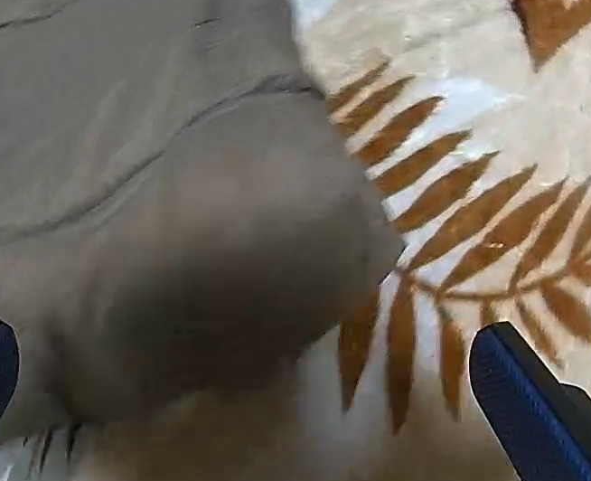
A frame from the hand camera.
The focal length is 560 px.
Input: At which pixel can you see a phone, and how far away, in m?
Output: I don't see the phone anywhere in the frame.
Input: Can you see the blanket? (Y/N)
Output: Y.
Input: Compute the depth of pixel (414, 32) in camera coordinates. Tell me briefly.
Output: About 0.24m.
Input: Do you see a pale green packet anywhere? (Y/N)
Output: N.
